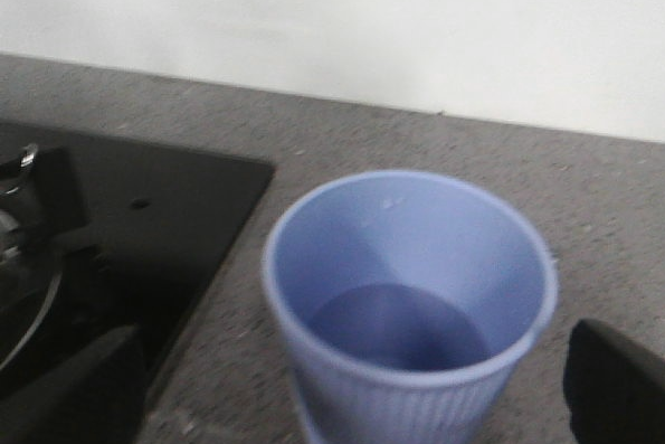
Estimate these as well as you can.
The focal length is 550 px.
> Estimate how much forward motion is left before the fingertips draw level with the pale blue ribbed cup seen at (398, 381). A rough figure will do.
I'd say 1 cm.
